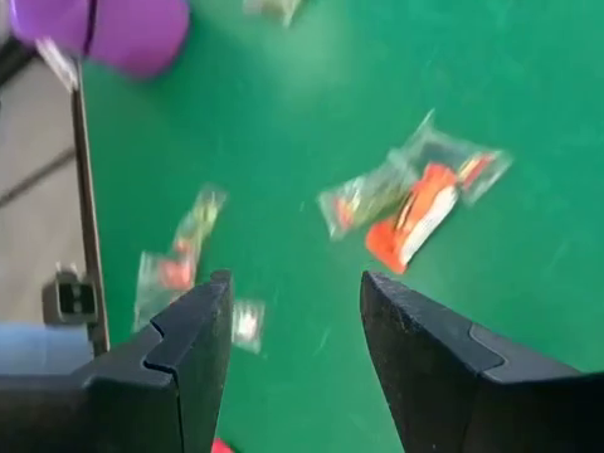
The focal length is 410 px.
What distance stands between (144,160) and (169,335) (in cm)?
41.8

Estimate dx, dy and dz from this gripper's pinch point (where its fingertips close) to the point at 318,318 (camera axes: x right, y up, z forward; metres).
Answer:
(0.011, -0.054, 0.212)

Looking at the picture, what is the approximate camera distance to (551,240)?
270 mm

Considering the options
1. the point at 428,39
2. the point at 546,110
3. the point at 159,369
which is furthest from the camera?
the point at 428,39

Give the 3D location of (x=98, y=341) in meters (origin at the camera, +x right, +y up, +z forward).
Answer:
(-0.214, -0.121, 0.412)

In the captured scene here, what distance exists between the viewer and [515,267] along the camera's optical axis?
0.28 metres

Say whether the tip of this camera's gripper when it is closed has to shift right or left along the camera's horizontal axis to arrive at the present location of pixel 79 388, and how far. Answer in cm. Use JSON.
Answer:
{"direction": "left", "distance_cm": 2.2}

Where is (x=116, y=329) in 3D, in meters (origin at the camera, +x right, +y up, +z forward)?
(-0.192, -0.106, 0.407)

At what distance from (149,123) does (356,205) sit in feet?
0.90

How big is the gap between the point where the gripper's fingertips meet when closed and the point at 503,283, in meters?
0.21

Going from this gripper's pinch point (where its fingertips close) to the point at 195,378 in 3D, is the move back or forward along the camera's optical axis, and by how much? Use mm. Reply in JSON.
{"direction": "back", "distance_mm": 41}

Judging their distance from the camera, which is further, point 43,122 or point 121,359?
point 43,122

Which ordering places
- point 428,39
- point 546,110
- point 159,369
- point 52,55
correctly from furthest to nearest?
point 52,55, point 428,39, point 546,110, point 159,369

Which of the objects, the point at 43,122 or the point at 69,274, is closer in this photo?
the point at 69,274

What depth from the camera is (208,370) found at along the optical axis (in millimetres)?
77

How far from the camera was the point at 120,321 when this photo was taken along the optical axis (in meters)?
0.41

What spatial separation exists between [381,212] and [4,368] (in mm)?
801

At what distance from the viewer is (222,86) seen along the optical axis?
1.380 ft

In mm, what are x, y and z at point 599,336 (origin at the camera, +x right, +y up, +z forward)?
(172, -64, 250)

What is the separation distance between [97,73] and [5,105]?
2.40 metres

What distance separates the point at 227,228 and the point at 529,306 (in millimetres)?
243

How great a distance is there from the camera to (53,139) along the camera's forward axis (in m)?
2.00

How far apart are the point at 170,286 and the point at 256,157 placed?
5.75 inches

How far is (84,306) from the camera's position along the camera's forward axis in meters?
0.40

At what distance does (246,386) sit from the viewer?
0.33 m

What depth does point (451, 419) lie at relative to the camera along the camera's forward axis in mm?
68

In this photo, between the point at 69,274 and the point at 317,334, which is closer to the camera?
the point at 317,334
